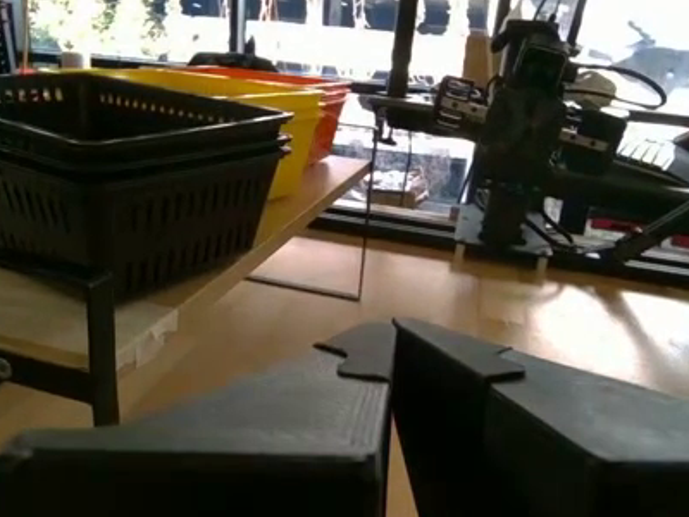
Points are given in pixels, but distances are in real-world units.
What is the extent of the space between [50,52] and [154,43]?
2.083 feet

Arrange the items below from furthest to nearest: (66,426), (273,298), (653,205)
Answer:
1. (653,205)
2. (273,298)
3. (66,426)

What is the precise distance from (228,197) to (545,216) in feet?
2.147

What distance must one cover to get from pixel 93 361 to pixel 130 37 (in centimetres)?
342.1

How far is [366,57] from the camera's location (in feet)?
9.981

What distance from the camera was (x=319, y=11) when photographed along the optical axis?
3.019m

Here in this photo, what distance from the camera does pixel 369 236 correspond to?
32.05 inches

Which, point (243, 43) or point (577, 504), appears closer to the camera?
point (577, 504)

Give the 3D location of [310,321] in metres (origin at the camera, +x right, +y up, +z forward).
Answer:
(-0.032, -0.059, 0.530)

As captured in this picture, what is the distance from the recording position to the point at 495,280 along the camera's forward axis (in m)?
0.684

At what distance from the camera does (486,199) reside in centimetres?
79.2

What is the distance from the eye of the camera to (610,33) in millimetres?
2868

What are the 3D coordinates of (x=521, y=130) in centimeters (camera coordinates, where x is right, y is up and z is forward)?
(17.5, 12.7, 55.1)

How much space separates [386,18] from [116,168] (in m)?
3.071

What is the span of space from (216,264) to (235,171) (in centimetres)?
5.4

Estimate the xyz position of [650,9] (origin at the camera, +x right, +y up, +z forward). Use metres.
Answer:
(1.555, 1.267, 2.798)

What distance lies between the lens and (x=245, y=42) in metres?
3.101

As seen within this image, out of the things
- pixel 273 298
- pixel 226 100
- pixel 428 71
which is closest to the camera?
pixel 226 100

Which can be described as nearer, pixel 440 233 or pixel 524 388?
pixel 524 388

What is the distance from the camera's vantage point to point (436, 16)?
269.8 cm

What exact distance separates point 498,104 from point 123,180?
0.447 metres

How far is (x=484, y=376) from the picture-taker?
71mm

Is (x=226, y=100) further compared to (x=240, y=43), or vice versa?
(x=240, y=43)
